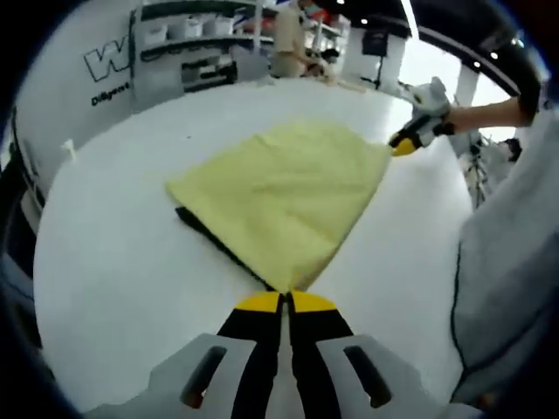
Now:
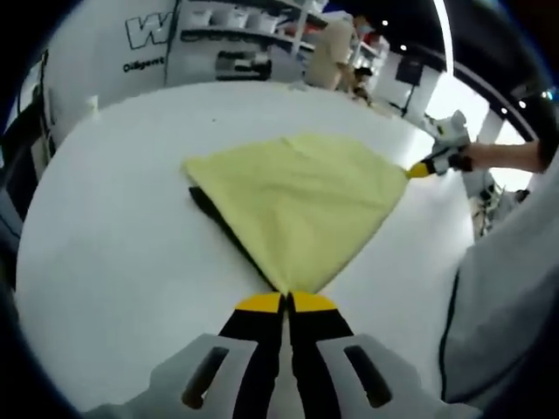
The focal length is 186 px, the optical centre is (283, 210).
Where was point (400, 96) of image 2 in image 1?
[370, 69]
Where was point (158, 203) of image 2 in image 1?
[149, 229]
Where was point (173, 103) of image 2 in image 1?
[146, 127]
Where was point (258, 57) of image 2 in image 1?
[221, 60]
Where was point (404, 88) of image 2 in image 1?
[373, 61]
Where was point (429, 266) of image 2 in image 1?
[425, 234]
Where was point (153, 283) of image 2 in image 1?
[159, 305]
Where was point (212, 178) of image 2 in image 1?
[193, 194]
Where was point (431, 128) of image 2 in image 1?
[407, 94]
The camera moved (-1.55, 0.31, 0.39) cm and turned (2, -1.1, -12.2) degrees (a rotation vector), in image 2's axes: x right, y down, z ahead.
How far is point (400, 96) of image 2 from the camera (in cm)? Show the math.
Match in image 1: (370, 69)
Lens distortion: too large to triangulate
Depth by eye ~ 312.9 cm
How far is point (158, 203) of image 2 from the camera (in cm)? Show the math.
Match in image 1: (149, 229)
Lens distortion: too large to triangulate
Depth by eye ~ 17.9 cm
